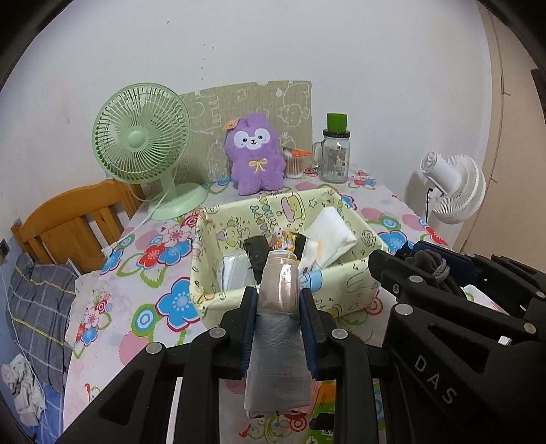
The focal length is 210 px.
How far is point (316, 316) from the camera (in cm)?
8.9
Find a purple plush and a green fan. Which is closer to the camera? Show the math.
Purple plush: pixel (251, 145), depth ≈ 47.7 cm
Green fan: pixel (141, 131), depth ≈ 29.2 cm
Comparison: 29.2 < 47.7
Closer to the camera: green fan
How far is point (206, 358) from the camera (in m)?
0.060
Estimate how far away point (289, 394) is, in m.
0.080
